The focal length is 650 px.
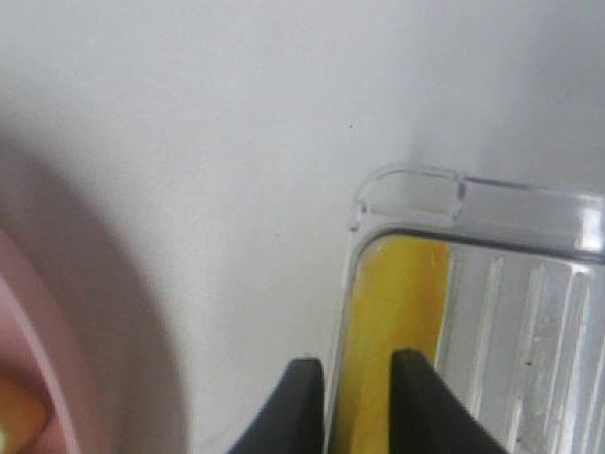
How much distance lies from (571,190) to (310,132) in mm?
72

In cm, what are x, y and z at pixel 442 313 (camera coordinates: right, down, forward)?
(3.8, 2.4, 17.6)

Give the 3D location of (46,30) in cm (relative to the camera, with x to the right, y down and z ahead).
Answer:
(-6.8, -5.2, 18.2)

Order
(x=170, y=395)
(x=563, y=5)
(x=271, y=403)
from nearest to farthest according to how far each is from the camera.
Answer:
(x=271, y=403), (x=563, y=5), (x=170, y=395)

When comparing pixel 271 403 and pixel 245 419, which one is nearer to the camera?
pixel 271 403

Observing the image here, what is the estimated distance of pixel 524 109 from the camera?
0.171m

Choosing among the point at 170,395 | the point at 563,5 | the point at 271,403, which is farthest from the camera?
the point at 170,395

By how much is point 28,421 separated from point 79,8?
0.109 m

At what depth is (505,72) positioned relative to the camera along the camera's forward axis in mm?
170

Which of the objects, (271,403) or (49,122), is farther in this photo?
(49,122)

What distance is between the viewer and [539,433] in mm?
179

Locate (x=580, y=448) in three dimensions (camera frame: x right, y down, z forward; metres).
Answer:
(0.077, 0.062, 0.178)

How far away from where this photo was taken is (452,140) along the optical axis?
17.3 cm

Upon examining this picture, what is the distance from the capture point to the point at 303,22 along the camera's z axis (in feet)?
0.573

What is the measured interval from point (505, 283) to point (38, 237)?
129mm

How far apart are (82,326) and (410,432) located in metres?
0.123

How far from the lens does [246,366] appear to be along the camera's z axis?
0.185m

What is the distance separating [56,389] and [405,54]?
117 millimetres

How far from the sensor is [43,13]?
0.181 meters

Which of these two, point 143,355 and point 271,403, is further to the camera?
point 143,355

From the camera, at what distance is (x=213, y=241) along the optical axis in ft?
0.598

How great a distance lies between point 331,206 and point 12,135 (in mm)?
89

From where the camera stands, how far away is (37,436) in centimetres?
17.7
